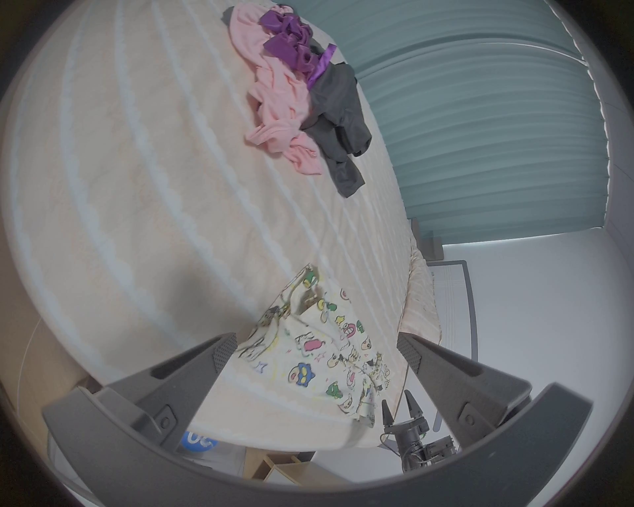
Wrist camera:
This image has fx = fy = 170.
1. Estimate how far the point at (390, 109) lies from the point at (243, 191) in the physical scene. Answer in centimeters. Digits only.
149.4
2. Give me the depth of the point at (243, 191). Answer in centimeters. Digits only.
20.0
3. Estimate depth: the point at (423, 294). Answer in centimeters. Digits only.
94.9
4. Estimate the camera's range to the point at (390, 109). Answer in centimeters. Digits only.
102.6
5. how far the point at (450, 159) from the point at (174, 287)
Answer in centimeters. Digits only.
172.9
